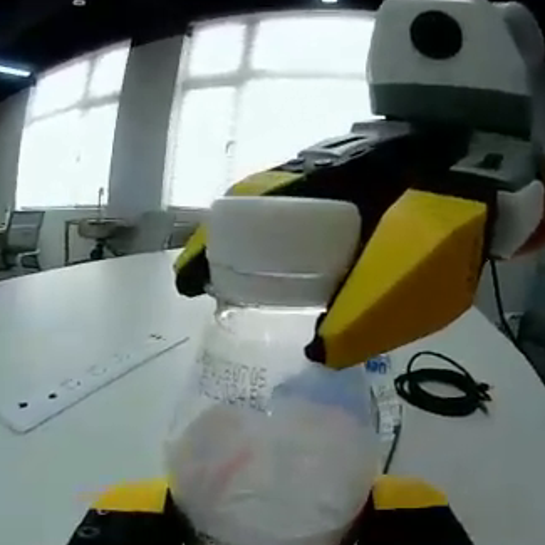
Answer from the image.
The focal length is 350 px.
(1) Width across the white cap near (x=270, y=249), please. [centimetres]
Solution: Around 2.1 cm
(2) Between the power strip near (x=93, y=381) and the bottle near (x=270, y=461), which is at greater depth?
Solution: The power strip
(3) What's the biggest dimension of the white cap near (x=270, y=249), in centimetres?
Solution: Around 3.1 cm
